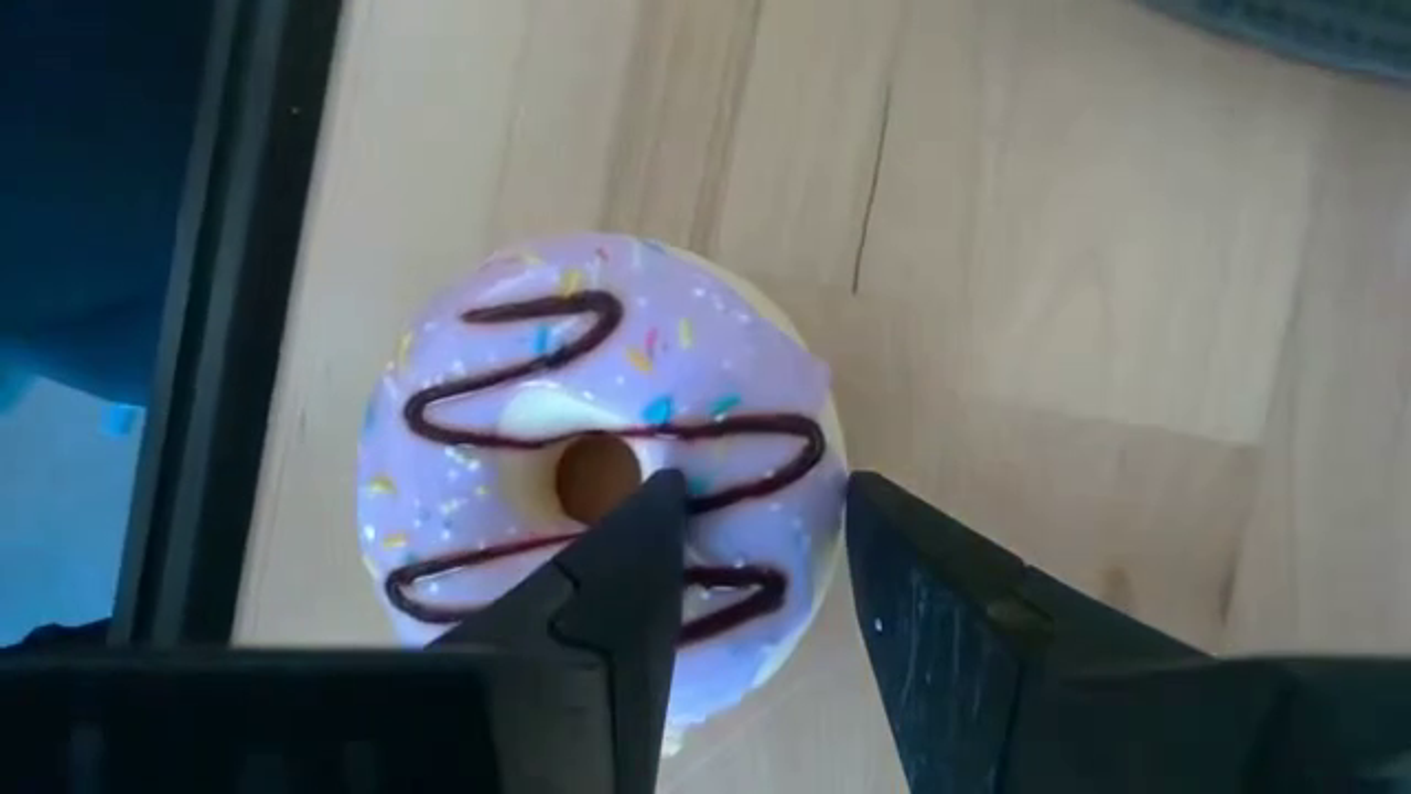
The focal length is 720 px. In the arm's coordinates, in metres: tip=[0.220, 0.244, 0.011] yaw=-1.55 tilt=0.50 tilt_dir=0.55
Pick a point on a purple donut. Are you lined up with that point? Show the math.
Purple donut: pixel (596, 462)
Spot straight below the gripper: (775, 516)
Gap right in the picture ≈ -0.031 m
Gap up in the picture ≈ 0.008 m
Picture right, in the arm's axes = (cos(yaw), sin(yaw)) = (cos(-1.55), sin(-1.55)) = (0.021, -1.000)
Picture up, in the arm's axes = (-sin(yaw), cos(yaw)) = (1.000, 0.021)
Move = gap right * picture right + gap up * picture up = -0.031 * (0.021, -1.000) + 0.008 * (1.000, 0.021) = (0.007, 0.031) m
Goal = tip + move = (0.220, 0.244) + (0.007, 0.031) = (0.227, 0.275) m
Distance to move = sqrt(0.007^2 + 0.031^2) = 0.032 m
Lined up (within 0.02 m)? 0.032 >= 0.02, so no
